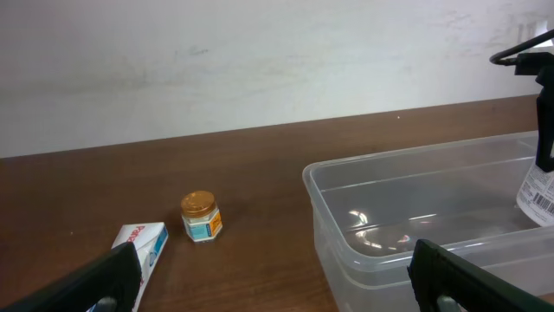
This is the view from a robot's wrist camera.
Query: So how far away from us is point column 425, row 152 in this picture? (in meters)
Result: 0.299 m from the camera.
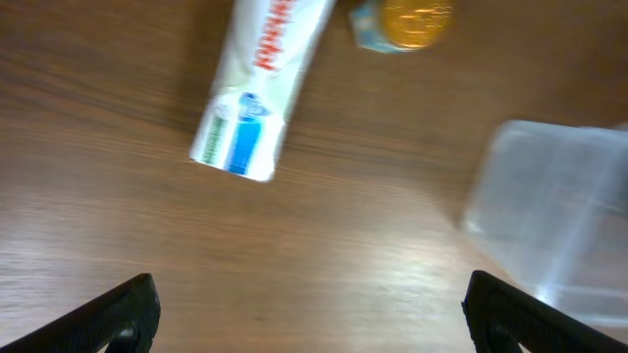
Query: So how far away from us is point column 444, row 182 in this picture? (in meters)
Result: 0.277 m from the camera.
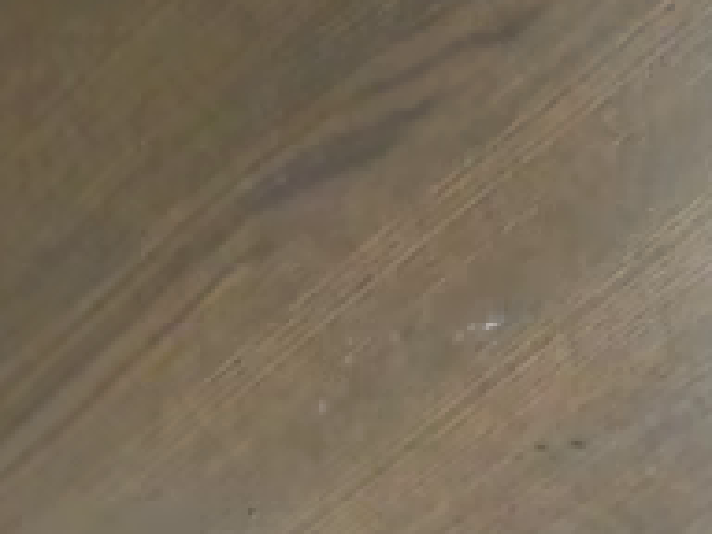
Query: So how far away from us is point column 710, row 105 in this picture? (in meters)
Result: 0.329 m from the camera.
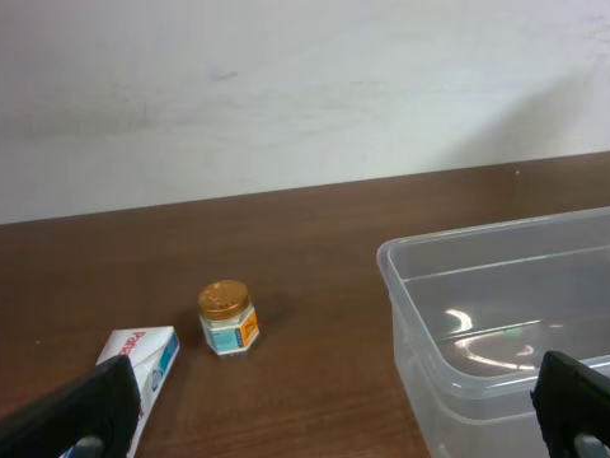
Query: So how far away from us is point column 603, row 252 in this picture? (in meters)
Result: 0.299 m from the camera.
